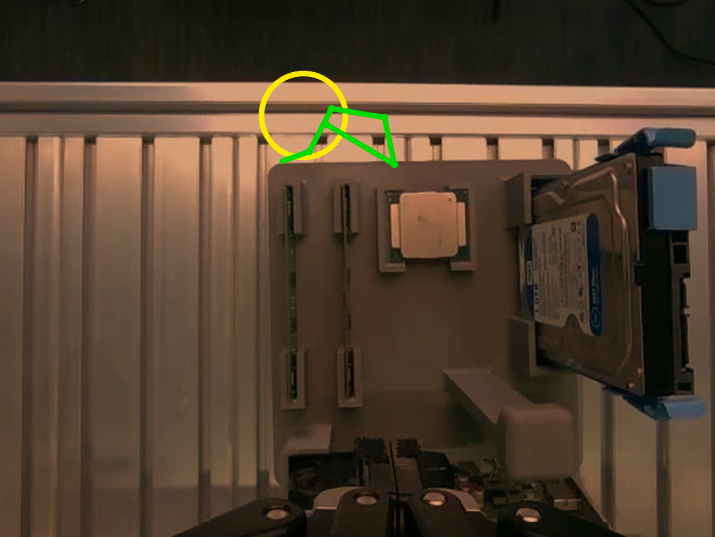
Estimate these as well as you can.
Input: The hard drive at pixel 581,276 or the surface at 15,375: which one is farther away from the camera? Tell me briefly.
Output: The surface at 15,375 is deeper.
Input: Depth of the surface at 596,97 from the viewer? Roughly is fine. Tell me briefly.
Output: The surface at 596,97 sits about 38 cm away.
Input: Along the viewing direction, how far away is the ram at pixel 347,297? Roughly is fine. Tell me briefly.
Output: 36 cm.
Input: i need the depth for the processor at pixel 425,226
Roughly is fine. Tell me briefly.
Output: I'd say 35 cm.
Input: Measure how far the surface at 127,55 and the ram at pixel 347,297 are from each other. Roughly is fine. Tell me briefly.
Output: That's roughly 109 cm.
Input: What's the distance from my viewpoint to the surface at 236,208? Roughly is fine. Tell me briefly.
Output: About 37 cm from the camera.
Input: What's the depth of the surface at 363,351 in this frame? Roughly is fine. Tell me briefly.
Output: The depth is 36 cm.
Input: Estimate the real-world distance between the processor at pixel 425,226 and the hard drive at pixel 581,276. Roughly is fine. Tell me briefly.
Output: ~11 cm
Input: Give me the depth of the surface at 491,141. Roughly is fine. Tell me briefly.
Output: Approximately 38 cm.
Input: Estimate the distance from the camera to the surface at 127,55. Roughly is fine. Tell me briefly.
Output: Estimated at 119 cm.
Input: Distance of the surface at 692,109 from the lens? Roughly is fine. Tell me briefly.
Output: 38 cm, roughly.
